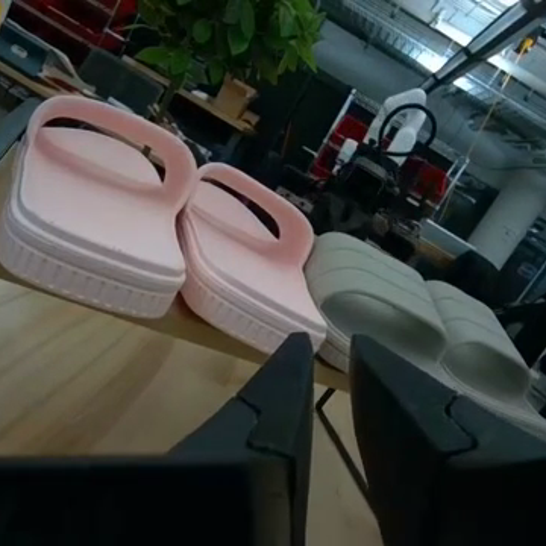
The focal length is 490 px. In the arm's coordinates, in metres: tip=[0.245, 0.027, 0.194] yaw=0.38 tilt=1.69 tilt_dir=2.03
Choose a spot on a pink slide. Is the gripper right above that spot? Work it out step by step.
Pink slide: at (244, 290)
Going straight down, the gripper lands: below the image
Error right in the image ≈ -0.018 m
Error up in the image ≈ 0.149 m
Image right, in the arm's axes = (cos(yaw), sin(yaw)) = (cos(0.38), sin(0.38)) = (0.929, 0.371)
Image up, in the arm's axes = (-sin(yaw), cos(yaw)) = (-0.371, 0.929)
Move = error right · image right + error up · image up = -0.018 · (0.929, 0.371) + 0.149 · (-0.371, 0.929) = (-0.072, 0.132) m
Target = tip + move = (0.245, 0.027) + (-0.072, 0.132) = (0.173, 0.159) m
Length of the move = √((-0.072)² + 0.132²) = 0.150 m
Lined up (within 0.02 m)? 0.150 ≥ 0.02, so no
